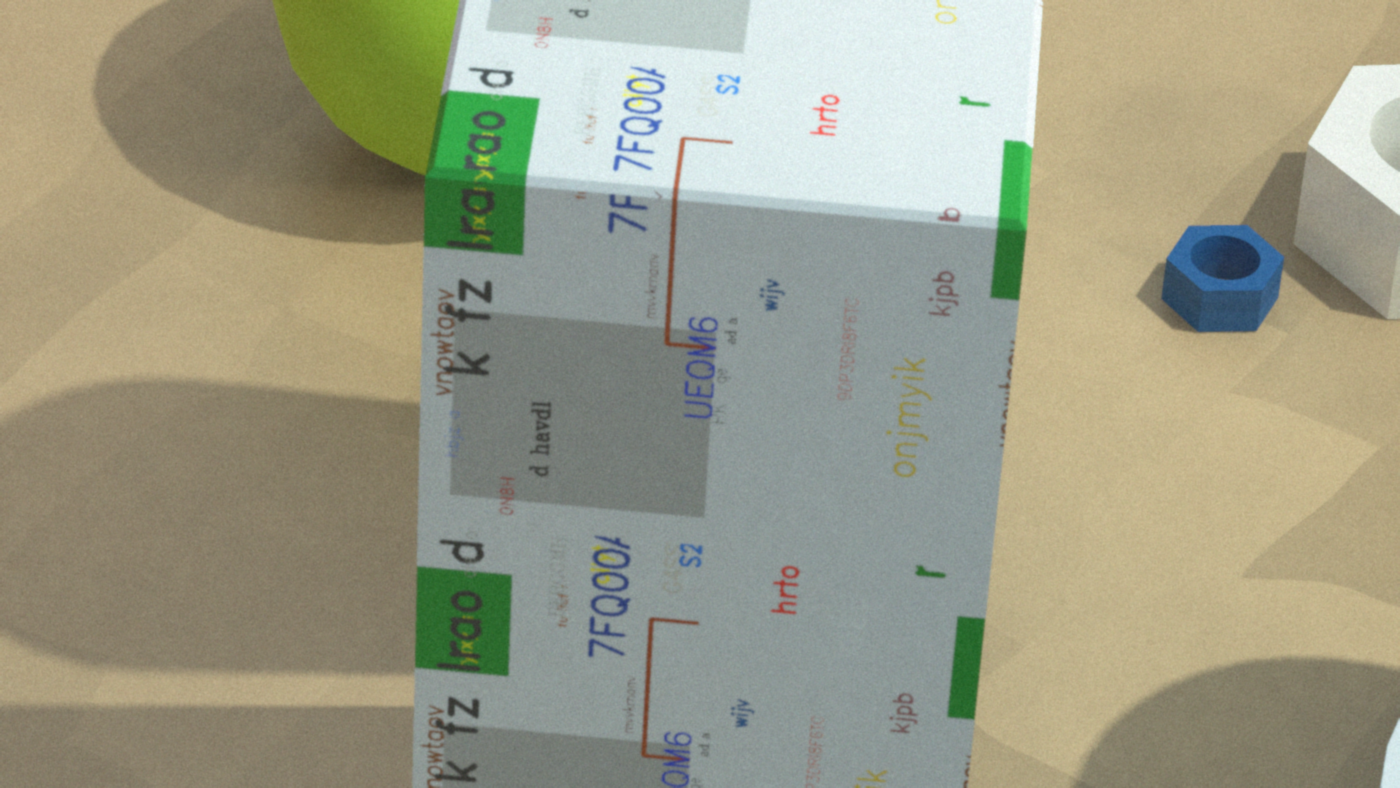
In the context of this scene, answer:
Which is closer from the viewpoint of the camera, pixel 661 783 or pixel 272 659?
pixel 661 783

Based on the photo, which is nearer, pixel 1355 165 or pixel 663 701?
pixel 663 701

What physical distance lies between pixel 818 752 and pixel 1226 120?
342 mm

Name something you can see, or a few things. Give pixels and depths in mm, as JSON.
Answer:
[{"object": "nut", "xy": [1225, 261], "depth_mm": 910}]

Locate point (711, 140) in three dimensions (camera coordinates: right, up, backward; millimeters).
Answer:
(1, 25, -579)

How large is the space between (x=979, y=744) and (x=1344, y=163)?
12.8 centimetres

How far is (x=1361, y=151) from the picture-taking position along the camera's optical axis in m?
0.906

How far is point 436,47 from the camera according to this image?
2.896ft

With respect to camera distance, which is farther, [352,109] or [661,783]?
[352,109]

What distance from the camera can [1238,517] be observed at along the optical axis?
2.853ft

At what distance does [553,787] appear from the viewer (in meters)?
0.626

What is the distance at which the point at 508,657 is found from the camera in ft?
2.015

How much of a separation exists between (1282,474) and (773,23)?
0.981 feet

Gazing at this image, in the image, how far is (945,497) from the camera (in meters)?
0.595

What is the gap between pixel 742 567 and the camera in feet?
1.979

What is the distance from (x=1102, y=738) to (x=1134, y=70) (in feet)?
0.520

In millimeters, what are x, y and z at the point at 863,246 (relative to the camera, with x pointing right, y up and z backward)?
(16, 15, -574)

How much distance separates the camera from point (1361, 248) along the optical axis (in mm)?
905
